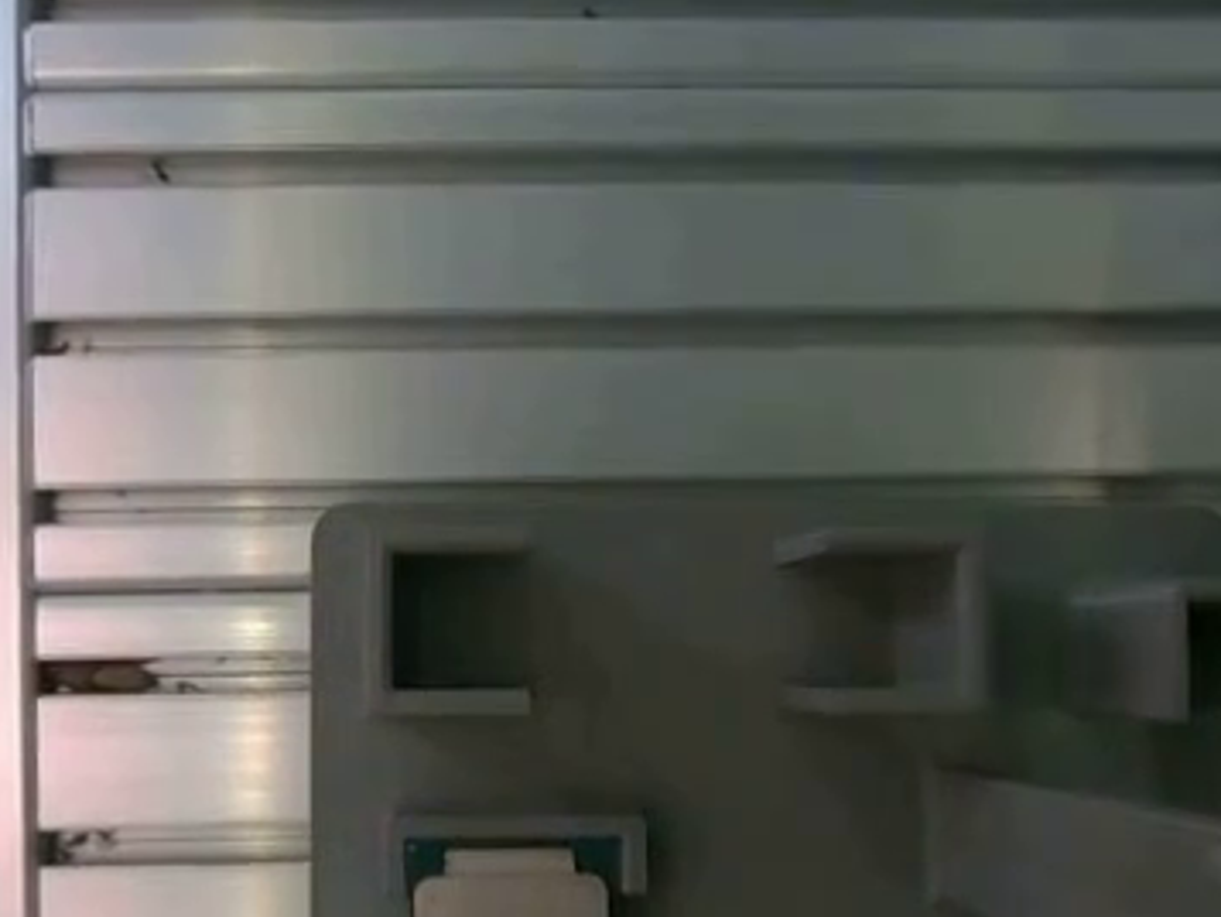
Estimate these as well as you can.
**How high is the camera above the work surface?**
It's 31.4 cm up.

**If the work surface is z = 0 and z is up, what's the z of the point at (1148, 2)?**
Its height is 0.0 cm.

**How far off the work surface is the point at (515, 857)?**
Its height is 1.7 cm.

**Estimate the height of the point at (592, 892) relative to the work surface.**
It's 1.7 cm up.

